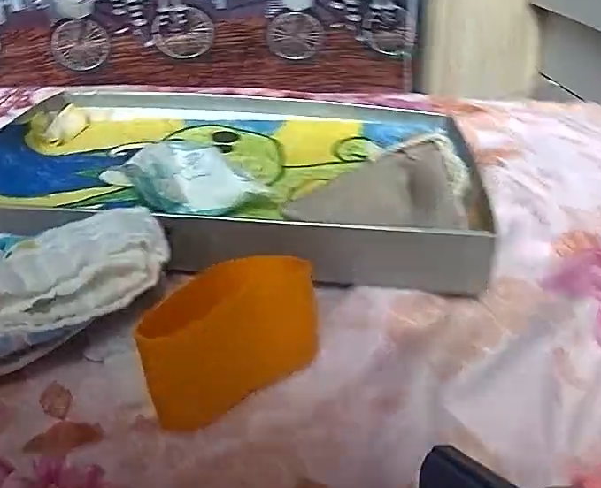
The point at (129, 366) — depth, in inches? Approx. 12 in.
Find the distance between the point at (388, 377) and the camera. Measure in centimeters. Approx. 33 cm.
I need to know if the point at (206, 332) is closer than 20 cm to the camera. No.
